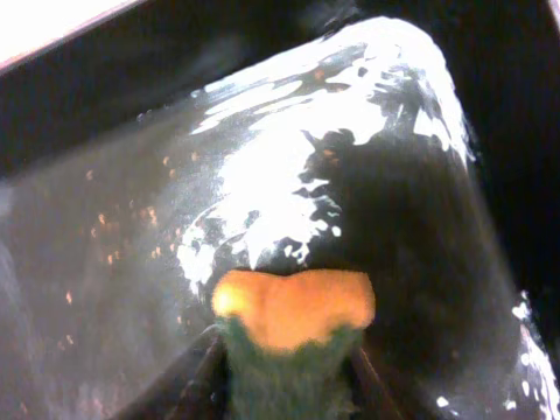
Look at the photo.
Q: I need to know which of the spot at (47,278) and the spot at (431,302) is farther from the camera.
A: spot at (47,278)
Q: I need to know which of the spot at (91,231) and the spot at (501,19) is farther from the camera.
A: spot at (91,231)
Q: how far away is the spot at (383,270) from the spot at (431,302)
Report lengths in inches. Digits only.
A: 0.6
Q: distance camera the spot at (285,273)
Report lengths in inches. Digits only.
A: 4.3
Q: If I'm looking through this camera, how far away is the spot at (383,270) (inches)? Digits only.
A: 4.1
